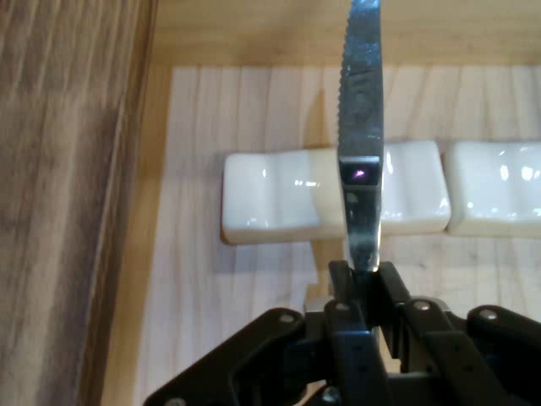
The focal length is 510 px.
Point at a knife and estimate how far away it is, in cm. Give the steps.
Pixel: (361, 78)
Edges: (339, 135), (383, 136)
Size in the image = sqrt((383 - 339)**2 + (136 - 135)**2) = 44 px
Actual size ~ 1.3 cm
Distance from the camera = focal length * actual size / size in the image = 510 * 1.3 / 44 = 15.1 cm
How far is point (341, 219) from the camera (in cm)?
23.5
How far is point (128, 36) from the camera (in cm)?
16.8
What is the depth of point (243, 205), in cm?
24.1
